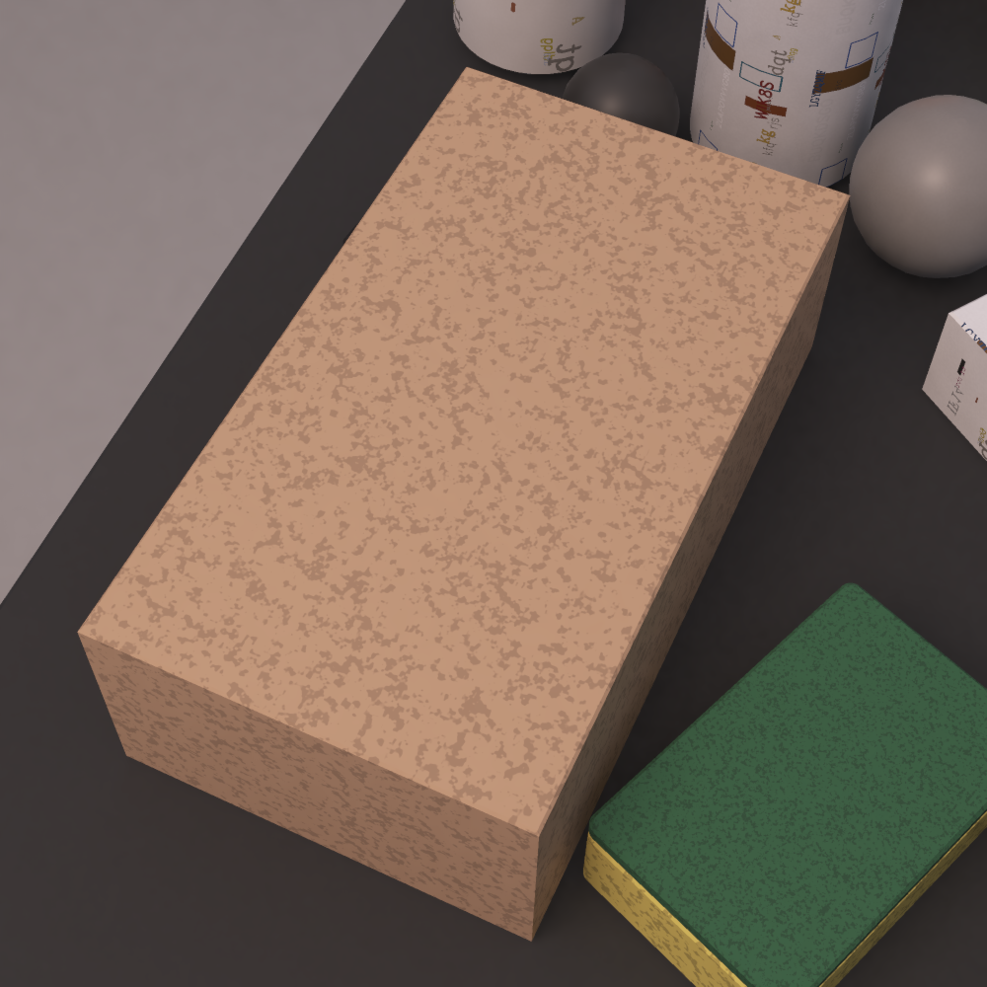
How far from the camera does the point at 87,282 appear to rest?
169.0 cm

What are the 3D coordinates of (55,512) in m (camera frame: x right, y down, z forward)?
(-0.386, 0.017, 1.544)

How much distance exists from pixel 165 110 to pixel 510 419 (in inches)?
57.62

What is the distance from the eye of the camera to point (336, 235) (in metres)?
0.576

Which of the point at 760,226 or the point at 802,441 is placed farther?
the point at 802,441

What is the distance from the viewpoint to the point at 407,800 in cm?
40.6

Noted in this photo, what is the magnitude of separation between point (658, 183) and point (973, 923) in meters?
0.217

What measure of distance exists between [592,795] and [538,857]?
5.4cm

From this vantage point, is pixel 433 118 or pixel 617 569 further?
pixel 433 118

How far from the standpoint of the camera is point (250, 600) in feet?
1.374

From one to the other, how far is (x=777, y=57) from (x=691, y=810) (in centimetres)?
23.8

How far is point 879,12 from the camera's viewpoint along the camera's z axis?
523 millimetres

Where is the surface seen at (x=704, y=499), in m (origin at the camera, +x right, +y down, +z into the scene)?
(0.053, 0.002, 0.440)

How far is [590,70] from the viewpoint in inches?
22.32

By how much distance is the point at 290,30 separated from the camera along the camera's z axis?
6.191ft

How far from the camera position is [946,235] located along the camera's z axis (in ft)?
1.737

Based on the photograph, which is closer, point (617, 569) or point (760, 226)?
point (617, 569)
